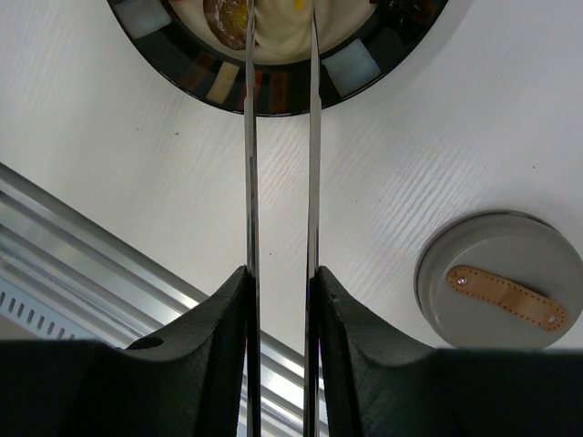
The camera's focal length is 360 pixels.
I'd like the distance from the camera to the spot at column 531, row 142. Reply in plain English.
The camera is separated from the spot at column 531, row 142 by 0.231 m.

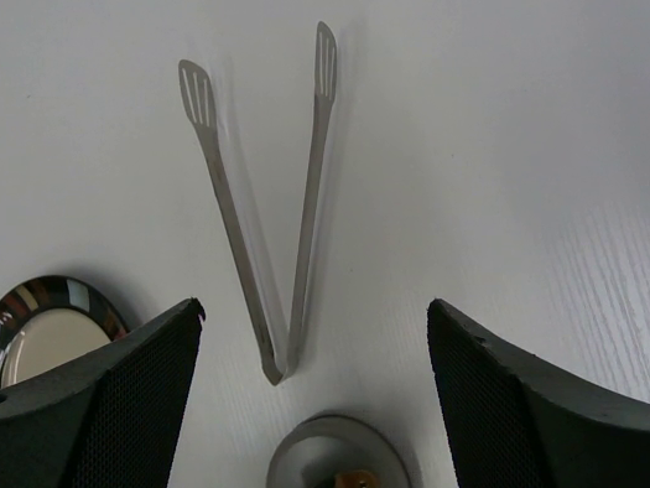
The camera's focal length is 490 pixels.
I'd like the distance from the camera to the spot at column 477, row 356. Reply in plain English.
The camera is separated from the spot at column 477, row 356 by 0.104 m.

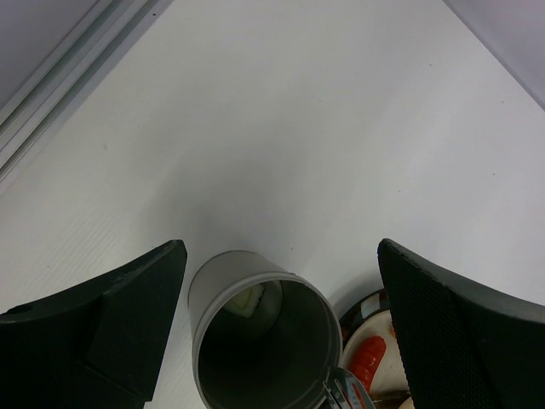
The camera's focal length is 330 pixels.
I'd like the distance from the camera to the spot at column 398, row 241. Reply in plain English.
The camera is separated from the spot at column 398, row 241 by 0.428 m.

